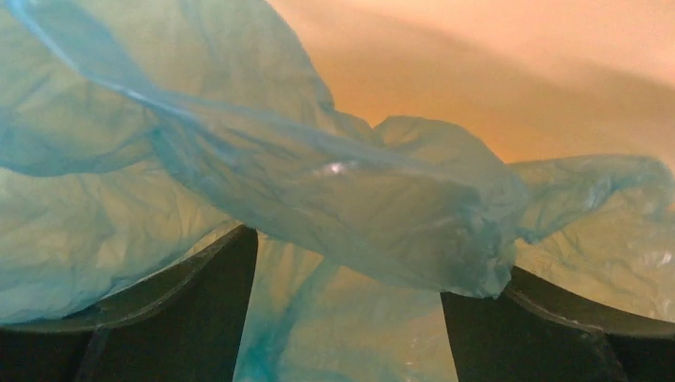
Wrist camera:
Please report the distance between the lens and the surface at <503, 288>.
Estimated at 8.9 centimetres.
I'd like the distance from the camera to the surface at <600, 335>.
Approximately 5.5 centimetres.
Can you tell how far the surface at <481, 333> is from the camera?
10.0 centimetres, roughly.
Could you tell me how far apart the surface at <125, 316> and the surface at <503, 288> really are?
Estimated: 7.5 centimetres.
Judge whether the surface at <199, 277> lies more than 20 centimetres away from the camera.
No
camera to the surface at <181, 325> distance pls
About 8.4 centimetres from the camera.
